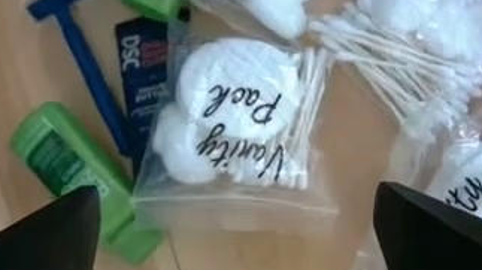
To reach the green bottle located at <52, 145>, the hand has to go left.
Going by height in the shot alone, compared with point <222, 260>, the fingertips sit higher.
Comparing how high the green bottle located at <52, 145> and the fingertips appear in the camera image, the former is higher.
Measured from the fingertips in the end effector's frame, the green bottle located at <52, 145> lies 9.1 cm left, 4.4 cm down and 14.4 cm forward.
